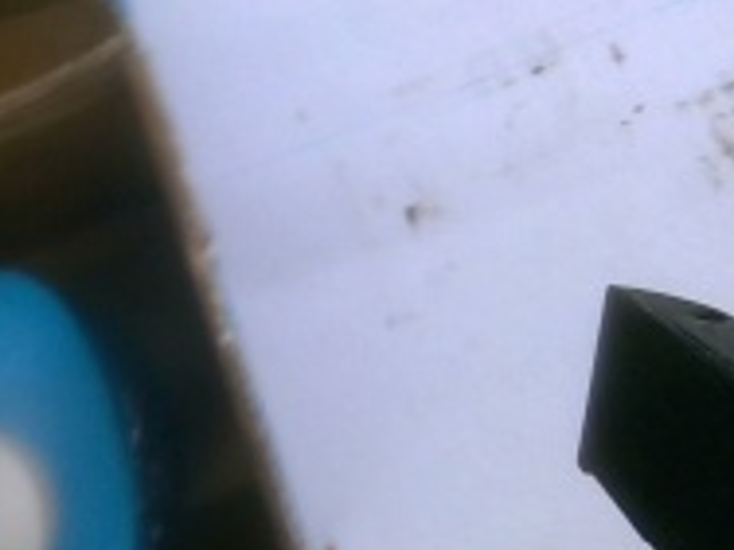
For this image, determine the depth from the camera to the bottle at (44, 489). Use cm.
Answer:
About 13.5 centimeters
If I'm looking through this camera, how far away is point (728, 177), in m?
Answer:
About 0.360 meters
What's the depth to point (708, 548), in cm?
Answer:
About 8.9 centimeters
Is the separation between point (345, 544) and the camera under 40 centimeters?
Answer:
Yes
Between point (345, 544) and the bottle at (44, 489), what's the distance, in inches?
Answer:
About 7.9 inches
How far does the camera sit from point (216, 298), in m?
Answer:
About 0.170 meters
